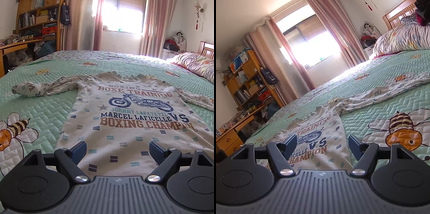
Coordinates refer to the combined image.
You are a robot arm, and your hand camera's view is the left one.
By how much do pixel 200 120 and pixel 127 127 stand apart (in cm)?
21.6

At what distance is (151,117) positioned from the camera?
0.277 metres

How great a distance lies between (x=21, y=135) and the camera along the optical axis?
0.652 feet

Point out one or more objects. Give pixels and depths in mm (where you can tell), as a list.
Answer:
- smooth floral pillow [210,72]: 806 mm
- shirt [129,118]: 264 mm
- padded bee [9,131]
- quilted mint-green bedspread [50,105]: 301 mm

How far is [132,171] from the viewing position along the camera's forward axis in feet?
0.509

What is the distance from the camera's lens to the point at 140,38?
2230 mm

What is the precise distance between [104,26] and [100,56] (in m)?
1.512

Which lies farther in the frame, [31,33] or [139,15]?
[139,15]

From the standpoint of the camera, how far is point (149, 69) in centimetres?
79.4

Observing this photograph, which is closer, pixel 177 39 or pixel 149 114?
pixel 149 114

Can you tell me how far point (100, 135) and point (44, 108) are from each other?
17.4cm

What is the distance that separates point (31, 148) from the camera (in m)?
0.174

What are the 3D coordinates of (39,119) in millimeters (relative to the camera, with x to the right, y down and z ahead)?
(-155, 26, 249)

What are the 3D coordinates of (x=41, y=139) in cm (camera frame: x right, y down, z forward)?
(-12.1, 5.6, 19.7)

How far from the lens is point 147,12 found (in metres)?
1.872

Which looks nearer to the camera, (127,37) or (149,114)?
(149,114)

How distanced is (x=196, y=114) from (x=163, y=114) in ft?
0.378

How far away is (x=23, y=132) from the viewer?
8.15 inches
